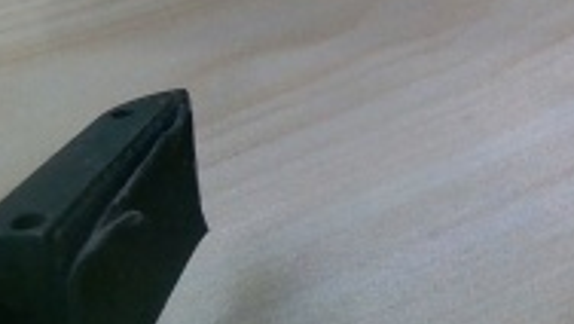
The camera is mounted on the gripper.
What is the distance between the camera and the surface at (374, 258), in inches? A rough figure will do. Depth: 5 in.
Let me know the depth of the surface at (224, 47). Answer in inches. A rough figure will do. It's about 6 in away.
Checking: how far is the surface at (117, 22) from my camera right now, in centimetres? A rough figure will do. About 16 cm from the camera.
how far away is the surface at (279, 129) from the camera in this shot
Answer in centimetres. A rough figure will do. Estimated at 14 cm.
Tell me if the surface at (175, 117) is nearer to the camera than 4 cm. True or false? false
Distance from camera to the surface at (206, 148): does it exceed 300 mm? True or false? false
